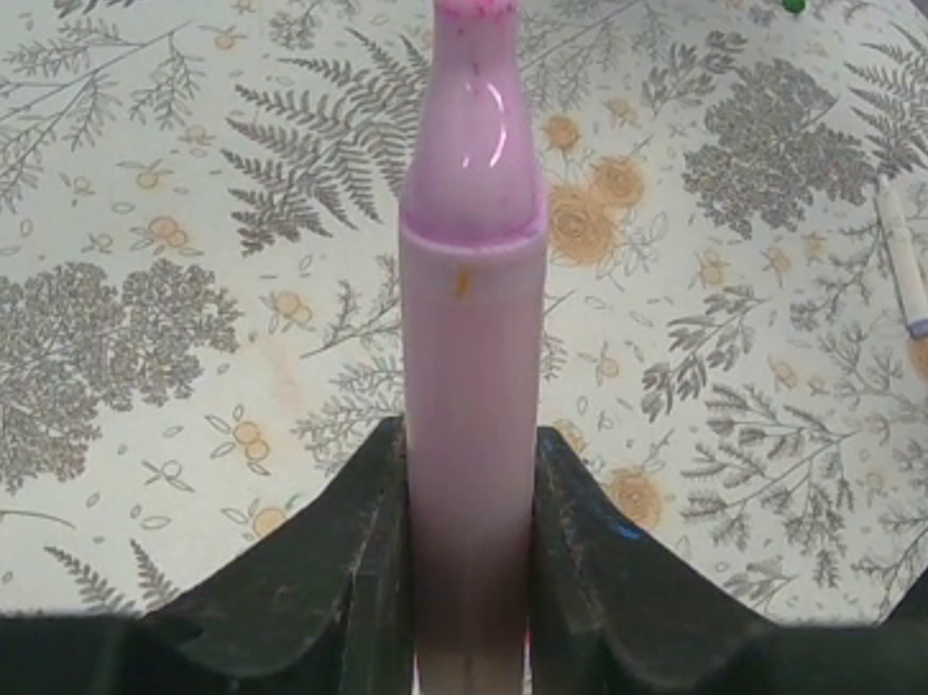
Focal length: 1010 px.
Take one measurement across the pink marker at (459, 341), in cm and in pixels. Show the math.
True span ~ 1.4 cm
Edges: (405, 341), (540, 341)
Span in pixels = 540 - 405 = 135 px
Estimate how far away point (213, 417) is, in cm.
38.7
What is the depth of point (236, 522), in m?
0.372
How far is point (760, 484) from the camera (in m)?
0.465
